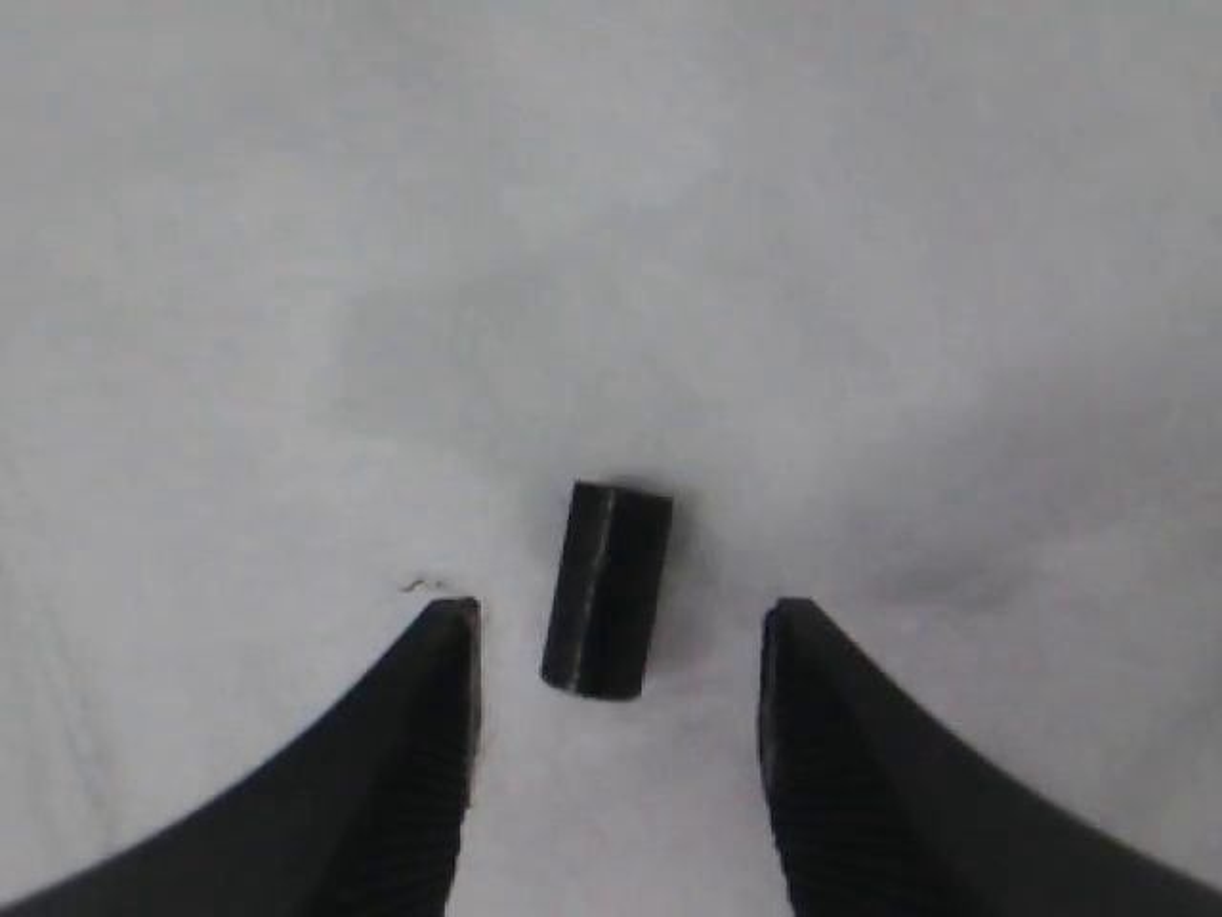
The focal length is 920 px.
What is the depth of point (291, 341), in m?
0.184
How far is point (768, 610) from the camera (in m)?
0.166
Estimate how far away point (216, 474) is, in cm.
18.3
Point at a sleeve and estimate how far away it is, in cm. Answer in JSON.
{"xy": [608, 587], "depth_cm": 15.8}
